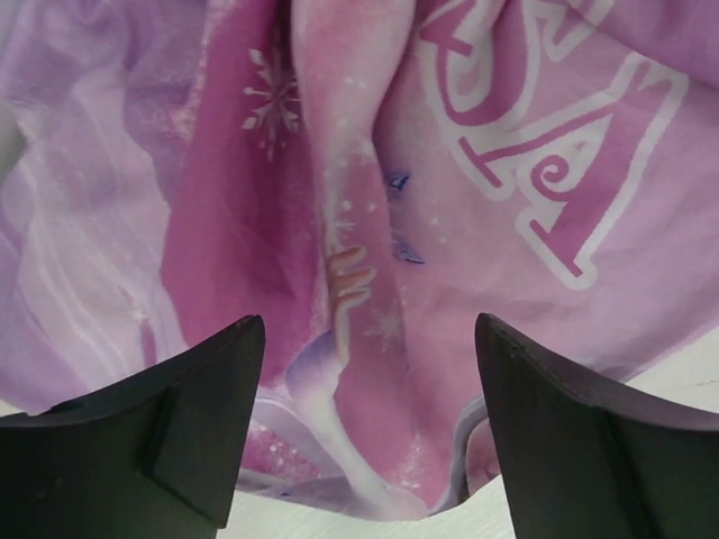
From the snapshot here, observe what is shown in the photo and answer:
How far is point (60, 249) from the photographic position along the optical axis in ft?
0.671

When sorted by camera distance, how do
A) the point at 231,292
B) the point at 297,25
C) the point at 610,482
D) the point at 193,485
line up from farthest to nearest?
the point at 231,292 > the point at 297,25 > the point at 193,485 > the point at 610,482

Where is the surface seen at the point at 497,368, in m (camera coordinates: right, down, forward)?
(0.037, 0.028, 0.124)

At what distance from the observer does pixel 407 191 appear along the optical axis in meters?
0.173

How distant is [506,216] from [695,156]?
0.222 feet

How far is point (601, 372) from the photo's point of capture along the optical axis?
0.176 m

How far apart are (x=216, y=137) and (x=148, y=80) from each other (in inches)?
2.41

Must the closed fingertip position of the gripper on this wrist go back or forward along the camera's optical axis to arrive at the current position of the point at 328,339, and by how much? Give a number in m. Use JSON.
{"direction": "forward", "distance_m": 0.037}

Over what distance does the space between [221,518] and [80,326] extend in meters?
0.148

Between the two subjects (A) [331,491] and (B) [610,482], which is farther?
(A) [331,491]

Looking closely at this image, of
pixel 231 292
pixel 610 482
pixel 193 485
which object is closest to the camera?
pixel 610 482

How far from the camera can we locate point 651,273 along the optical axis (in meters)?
0.165

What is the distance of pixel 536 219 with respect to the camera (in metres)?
0.168

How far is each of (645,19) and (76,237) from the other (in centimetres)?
24.5

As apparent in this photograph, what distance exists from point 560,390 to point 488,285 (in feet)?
0.311

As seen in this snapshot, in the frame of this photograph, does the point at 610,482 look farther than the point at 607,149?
No

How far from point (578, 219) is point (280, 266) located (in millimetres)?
120

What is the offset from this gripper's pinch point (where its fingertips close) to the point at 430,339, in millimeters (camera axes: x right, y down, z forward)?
(27, 10, 36)

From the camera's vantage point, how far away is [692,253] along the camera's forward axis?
0.529ft

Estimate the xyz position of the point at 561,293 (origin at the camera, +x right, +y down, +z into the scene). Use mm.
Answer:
(77, 9, 172)

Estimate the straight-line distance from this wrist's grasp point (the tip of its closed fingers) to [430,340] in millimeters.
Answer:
46

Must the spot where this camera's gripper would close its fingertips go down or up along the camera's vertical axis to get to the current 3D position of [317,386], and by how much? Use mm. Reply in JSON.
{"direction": "down", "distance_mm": 33}

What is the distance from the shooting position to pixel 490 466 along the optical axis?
0.183 metres

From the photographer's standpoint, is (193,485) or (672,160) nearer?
(193,485)

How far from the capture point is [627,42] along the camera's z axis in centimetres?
14.9

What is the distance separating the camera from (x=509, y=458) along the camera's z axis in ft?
0.372

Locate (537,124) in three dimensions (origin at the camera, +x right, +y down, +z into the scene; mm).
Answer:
(63, -54, 160)
